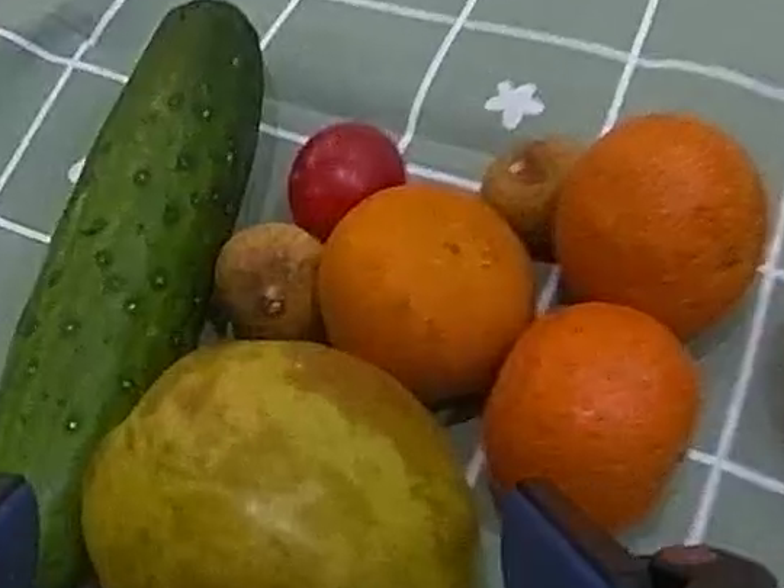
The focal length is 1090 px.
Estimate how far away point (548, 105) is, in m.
0.261
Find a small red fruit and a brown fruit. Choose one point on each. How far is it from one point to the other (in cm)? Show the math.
Small red fruit: pixel (349, 161), depth: about 24.0 cm
Brown fruit: pixel (526, 174), depth: about 22.9 cm
Difference in the image plane: about 3.8 cm
Depth difference = 24.0 - 22.9 = 1.1 cm
Total distance = sqrt(difference in the image plane^2 + depth difference^2) = sqrt(3.8^2 + 1.1^2) = 4.0 cm
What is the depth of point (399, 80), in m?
0.274
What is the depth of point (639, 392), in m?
0.179
